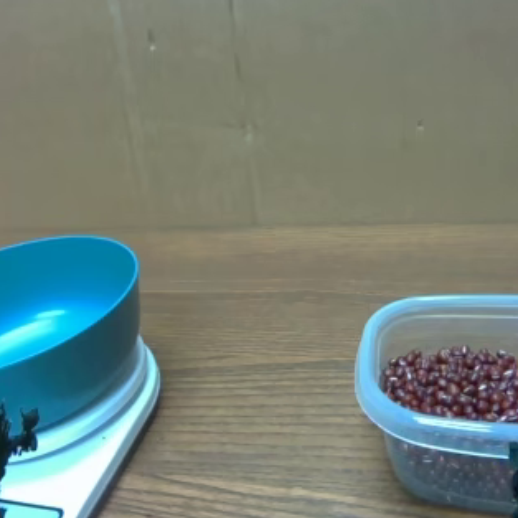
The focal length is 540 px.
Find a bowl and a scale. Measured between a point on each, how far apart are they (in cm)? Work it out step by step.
Bowl: pixel (9, 334), depth ~ 40.6 cm
Scale: pixel (56, 482), depth ~ 30.2 cm
Gap across the image ~ 10.2 cm
Depth gap = 40.6 - 30.2 = 10.4 cm
Straight-line distance = sqrt(gap across the image**2 + depth gap**2) = sqrt(10.2**2 + 10.4**2) = 14.6 cm
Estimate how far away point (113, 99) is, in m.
0.632
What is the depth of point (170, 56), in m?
0.597
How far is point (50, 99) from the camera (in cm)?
65.0
